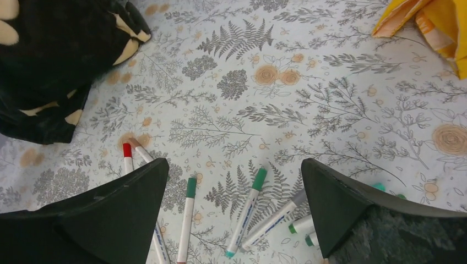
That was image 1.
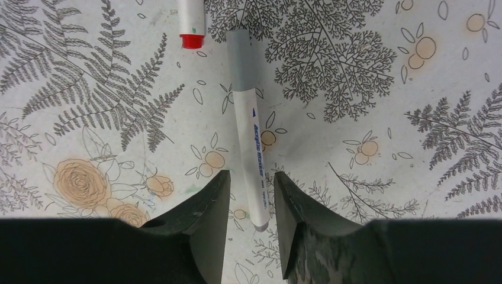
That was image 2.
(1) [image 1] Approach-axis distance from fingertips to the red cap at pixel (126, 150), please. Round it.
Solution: 17 centimetres
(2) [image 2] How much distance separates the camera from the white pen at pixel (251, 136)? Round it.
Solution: 15 centimetres
